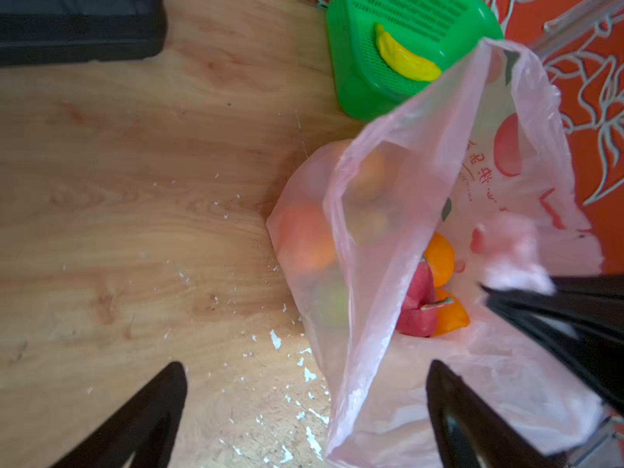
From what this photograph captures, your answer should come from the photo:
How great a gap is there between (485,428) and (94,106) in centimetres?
37.0

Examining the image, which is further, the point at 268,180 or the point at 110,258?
the point at 268,180

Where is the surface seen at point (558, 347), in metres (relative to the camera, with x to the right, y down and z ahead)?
(0.120, 0.052, 0.134)

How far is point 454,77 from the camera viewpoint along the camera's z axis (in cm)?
17.8

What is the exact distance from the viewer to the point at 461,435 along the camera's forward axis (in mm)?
80

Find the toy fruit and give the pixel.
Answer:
[439, 259]

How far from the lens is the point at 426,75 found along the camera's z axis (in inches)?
19.28

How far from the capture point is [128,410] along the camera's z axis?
0.229 ft

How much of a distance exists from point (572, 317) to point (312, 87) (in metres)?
0.386

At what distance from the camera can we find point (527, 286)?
0.426 ft

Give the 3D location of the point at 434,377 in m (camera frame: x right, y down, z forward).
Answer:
(0.041, 0.045, 0.092)

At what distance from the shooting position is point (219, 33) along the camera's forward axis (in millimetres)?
341

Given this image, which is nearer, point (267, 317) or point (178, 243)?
point (178, 243)

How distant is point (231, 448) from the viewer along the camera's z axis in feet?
0.854

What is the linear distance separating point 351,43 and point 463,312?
328 mm

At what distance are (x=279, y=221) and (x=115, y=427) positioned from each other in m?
0.245

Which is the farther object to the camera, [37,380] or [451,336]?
[451,336]

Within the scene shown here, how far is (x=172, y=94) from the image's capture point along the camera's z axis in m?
0.298
